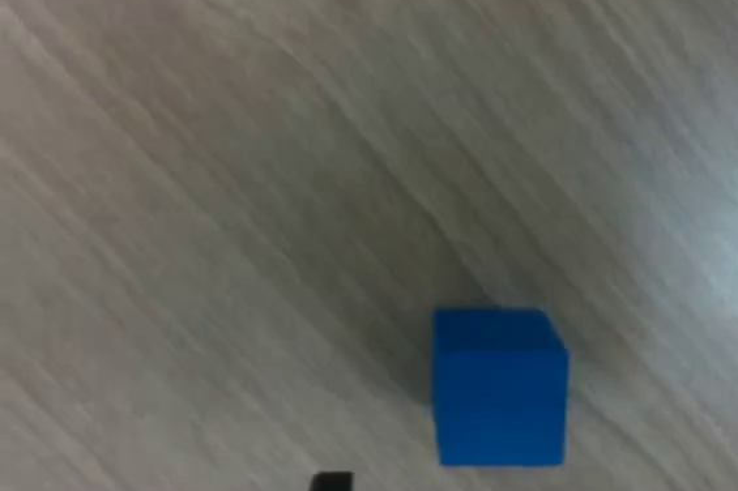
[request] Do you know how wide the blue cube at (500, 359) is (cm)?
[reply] ~2.7 centimeters
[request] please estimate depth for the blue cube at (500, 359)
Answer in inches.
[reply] ~6.2 inches
